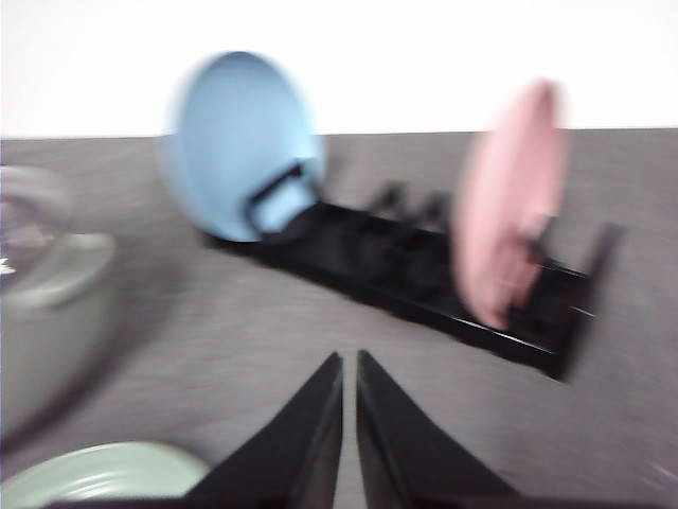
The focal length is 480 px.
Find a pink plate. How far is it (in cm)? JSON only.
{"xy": [516, 198], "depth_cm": 41.7}
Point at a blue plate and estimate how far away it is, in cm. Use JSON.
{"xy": [244, 133], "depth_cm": 53.5}
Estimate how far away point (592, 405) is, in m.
0.36
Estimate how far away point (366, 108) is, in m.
0.74
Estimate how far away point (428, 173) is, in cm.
64.1
